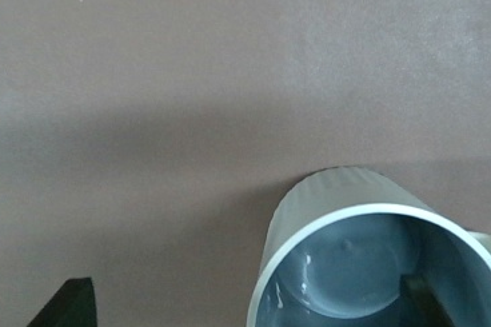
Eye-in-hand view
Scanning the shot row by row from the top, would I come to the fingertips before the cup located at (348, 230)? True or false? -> False.
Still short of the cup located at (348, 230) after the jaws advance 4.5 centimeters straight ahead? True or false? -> True.
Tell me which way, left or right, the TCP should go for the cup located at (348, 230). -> right
